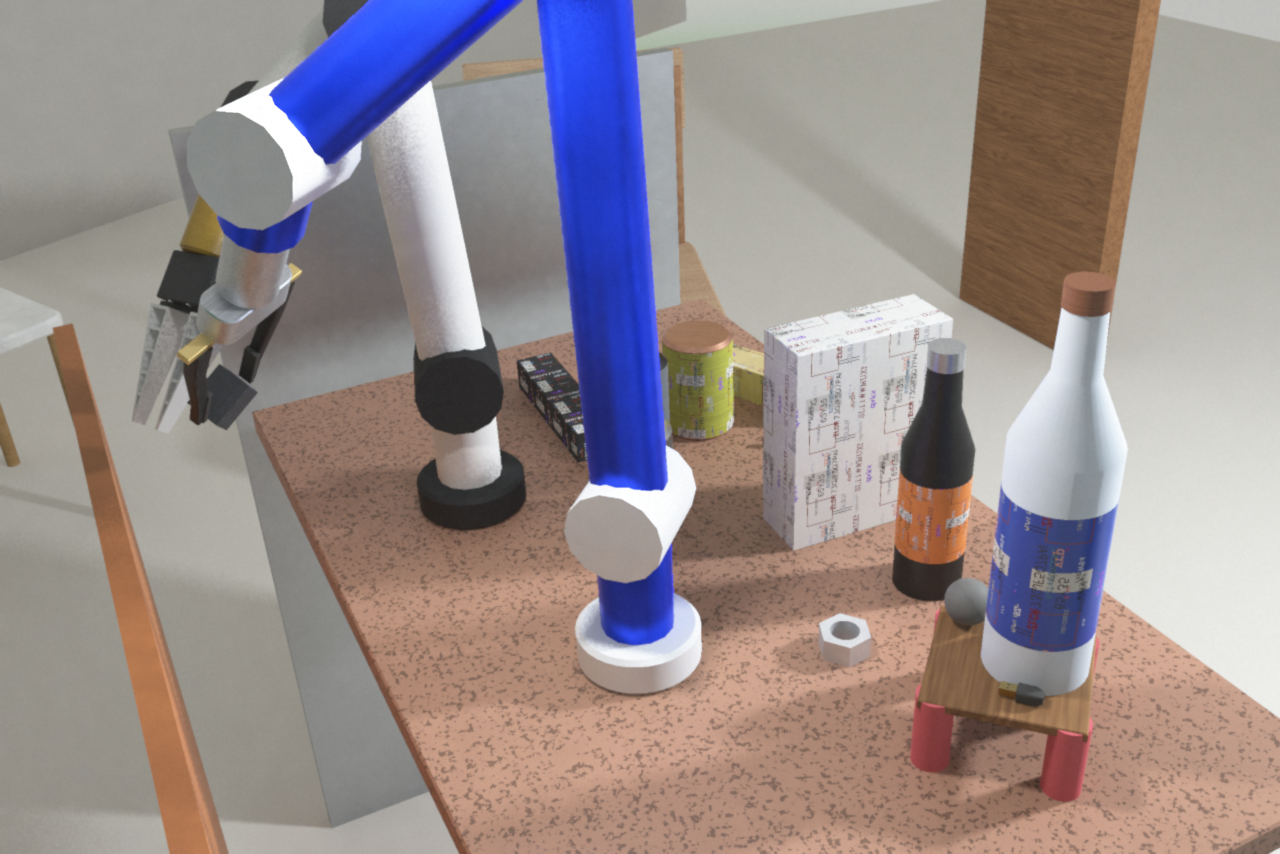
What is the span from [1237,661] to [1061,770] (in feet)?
4.68

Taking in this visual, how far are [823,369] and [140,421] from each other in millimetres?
629

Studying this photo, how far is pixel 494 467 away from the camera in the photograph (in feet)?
4.01

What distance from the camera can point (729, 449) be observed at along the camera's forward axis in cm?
132.6

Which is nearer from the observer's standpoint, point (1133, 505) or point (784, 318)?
point (1133, 505)

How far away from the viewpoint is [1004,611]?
2.887ft

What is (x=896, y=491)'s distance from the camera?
118.3cm

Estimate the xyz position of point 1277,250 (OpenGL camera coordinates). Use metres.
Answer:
(1.806, 0.500, -3.583)

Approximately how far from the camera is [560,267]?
164.0cm

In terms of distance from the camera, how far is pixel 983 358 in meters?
3.09

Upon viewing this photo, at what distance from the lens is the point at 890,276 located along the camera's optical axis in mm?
3541

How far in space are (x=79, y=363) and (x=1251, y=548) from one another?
6.779 ft

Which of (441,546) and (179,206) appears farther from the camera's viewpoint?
(179,206)

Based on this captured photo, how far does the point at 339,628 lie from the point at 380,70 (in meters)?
1.10

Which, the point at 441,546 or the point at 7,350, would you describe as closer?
the point at 441,546

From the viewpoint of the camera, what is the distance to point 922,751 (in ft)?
3.00

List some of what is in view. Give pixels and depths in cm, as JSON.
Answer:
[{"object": "nut", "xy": [844, 640], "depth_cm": 102.2}, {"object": "box", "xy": [842, 415], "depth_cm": 111.4}]

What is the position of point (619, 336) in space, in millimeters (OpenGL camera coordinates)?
(-14, 62, -871)
